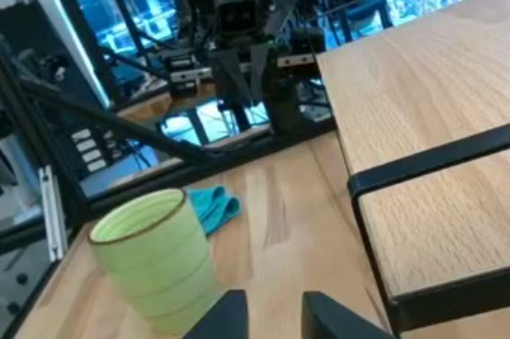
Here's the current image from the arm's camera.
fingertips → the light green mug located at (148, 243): 26.9 cm
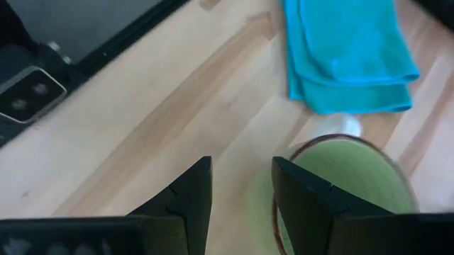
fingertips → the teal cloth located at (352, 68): 21.9 cm
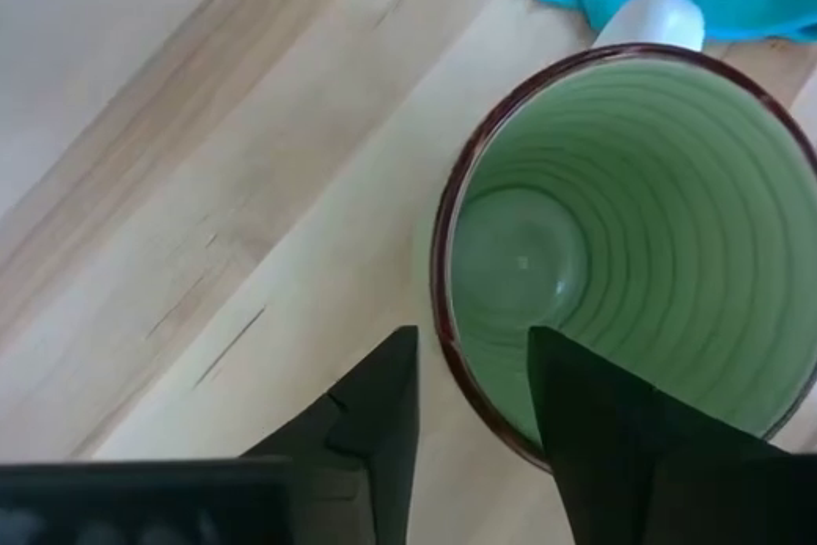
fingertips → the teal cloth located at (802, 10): 23.3 cm
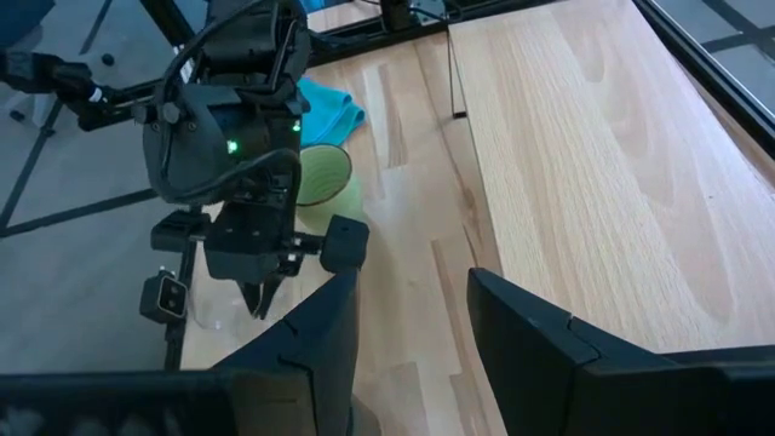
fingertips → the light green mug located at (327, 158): 37.0 cm
